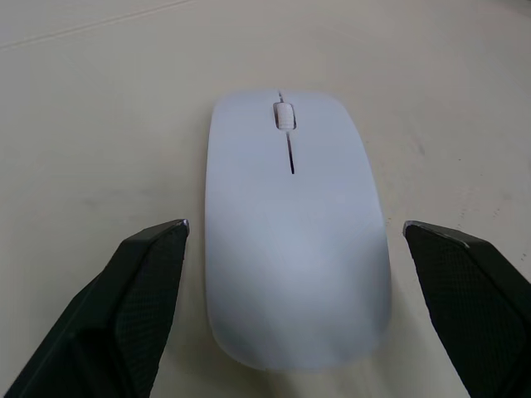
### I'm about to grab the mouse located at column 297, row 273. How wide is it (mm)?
roughly 55 millimeters

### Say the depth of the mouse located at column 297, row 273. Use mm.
Maybe 90 millimeters.

